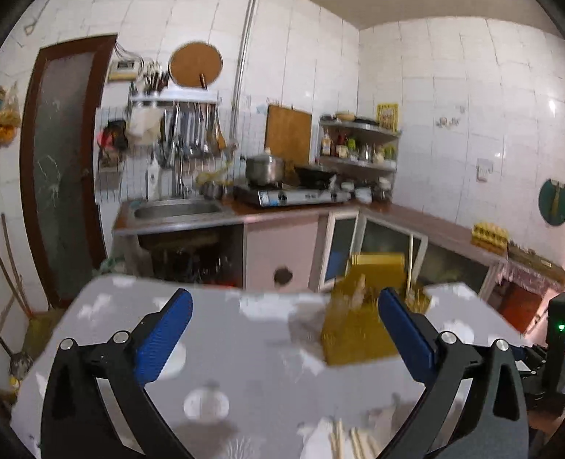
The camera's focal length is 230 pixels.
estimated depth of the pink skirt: No pink skirt in view.
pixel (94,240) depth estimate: 1.1 m.
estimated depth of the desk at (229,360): 0.3 m.
